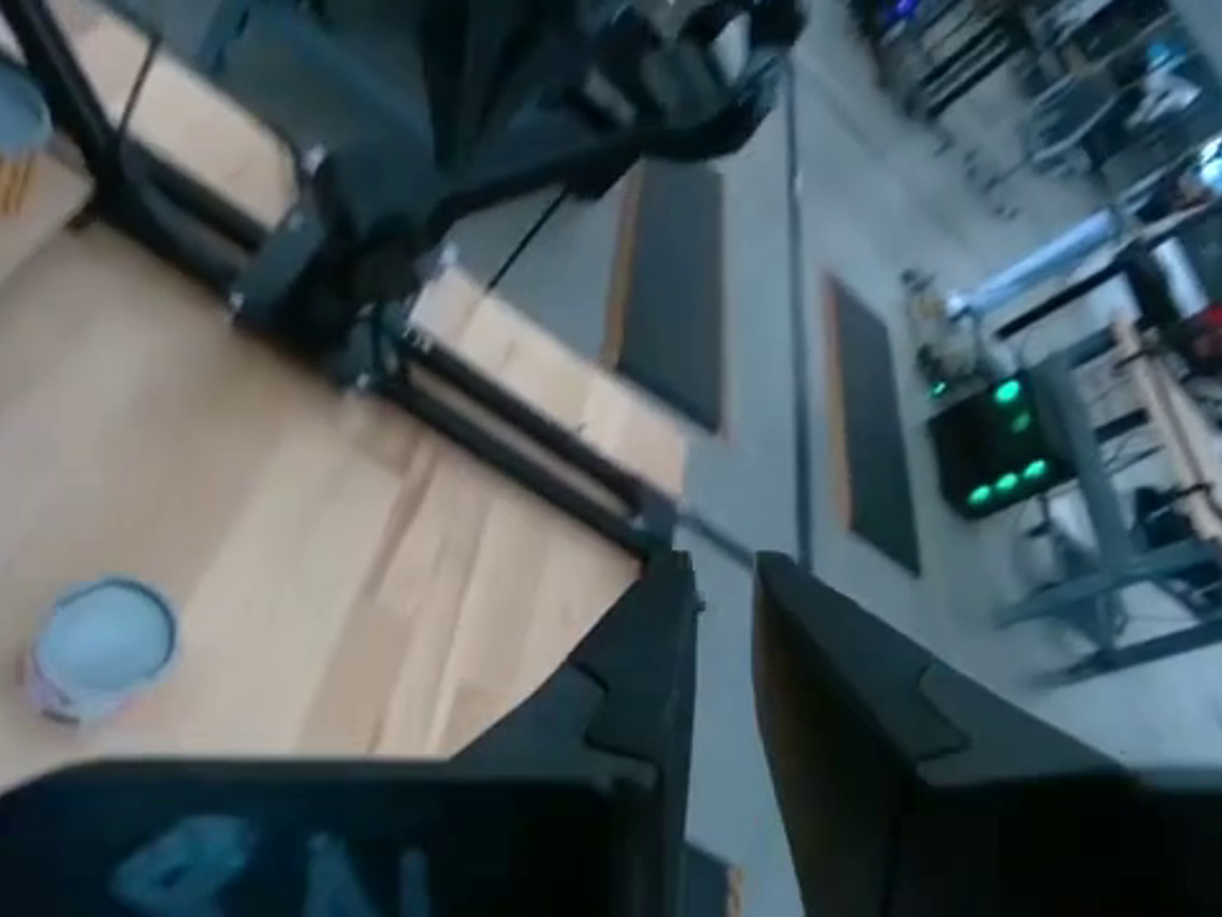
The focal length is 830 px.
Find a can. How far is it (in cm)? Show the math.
Location: (103, 650)
Edge pixels: (61, 600), (132, 696)
Apparent span = √((132 − 61)² + (696 − 600)²) = 119 px
Real span ≈ 6.1 cm
Depth = focal length × real span ÷ apparent span = 830 × 6.1 ÷ 119 = 42.5 cm
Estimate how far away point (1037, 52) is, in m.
5.477
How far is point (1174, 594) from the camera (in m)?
3.414
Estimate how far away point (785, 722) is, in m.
0.086
